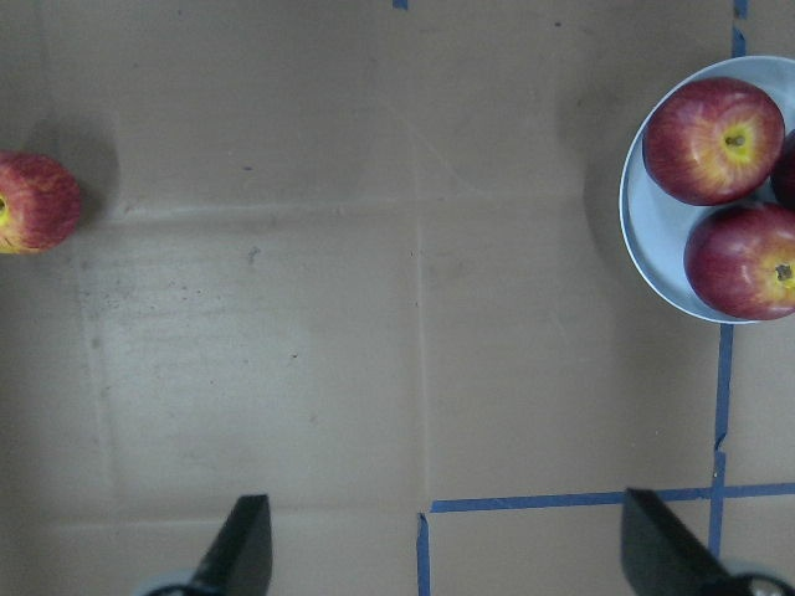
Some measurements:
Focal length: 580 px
<question>If the pinkish-red streaked apple near <740, 247> were knocked straight sideways toward the farther of the photo's left and right edges, which edge would it head for, right or left?</question>
<answer>Left</answer>
<question>Starting from the middle of the photo, should the arm slide right or left to touch the pinkish-red streaked apple near <740, 247>?</question>
<answer>Right</answer>
